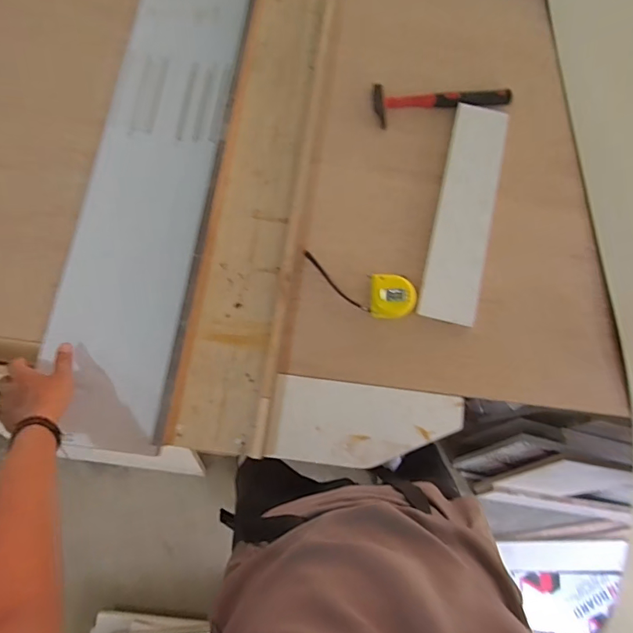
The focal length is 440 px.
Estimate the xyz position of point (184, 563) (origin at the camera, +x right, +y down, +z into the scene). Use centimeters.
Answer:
(-41.3, 77.9, 146.9)

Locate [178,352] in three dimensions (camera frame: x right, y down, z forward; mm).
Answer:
(-198, 51, 656)

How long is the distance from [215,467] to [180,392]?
37.38 inches

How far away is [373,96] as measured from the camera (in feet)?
2.51

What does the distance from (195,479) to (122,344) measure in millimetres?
953

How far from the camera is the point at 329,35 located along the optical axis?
77.1 centimetres

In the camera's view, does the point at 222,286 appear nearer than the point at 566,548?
Yes

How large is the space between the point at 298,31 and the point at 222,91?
0.17m

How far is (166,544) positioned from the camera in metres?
1.48

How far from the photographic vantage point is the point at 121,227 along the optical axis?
2.380 feet

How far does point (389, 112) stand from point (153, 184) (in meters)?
0.43

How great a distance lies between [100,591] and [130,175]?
1.32 meters

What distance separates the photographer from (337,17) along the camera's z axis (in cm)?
78.4

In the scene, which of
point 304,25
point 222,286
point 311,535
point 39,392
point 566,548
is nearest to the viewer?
point 311,535

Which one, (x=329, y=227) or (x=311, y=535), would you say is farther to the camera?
(x=329, y=227)

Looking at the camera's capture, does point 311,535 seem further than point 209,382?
No

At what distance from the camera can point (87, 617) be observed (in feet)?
4.65

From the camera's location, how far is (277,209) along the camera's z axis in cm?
70.2

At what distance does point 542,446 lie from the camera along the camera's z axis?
0.99 m

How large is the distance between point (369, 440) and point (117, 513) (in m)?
1.18

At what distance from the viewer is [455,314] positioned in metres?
0.67

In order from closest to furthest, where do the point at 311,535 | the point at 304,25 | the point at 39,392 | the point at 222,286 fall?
the point at 311,535 → the point at 39,392 → the point at 222,286 → the point at 304,25

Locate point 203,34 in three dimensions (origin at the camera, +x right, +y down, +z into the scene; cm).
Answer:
(-20.8, -52.5, 80.8)
